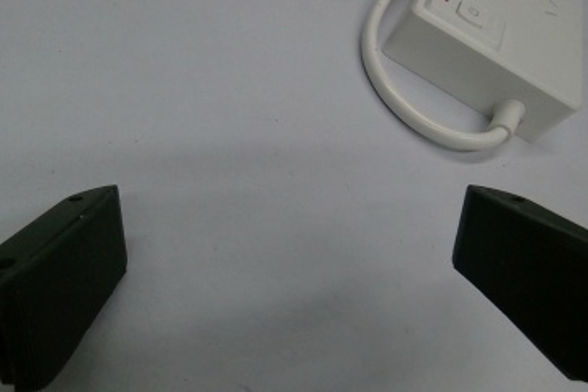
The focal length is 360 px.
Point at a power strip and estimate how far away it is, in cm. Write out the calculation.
Position in the image: (494, 49)
Edge pixels: (410, 70), (580, 70)
Apparent span = 580 − 410 = 170 px
Physical span ≈ 8.0 cm
Distance = focal length × physical span / apparent span = 360 × 8.0 / 170 = 16.9 cm
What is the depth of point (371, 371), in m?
0.102
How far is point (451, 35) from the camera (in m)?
0.156
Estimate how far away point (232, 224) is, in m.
0.112
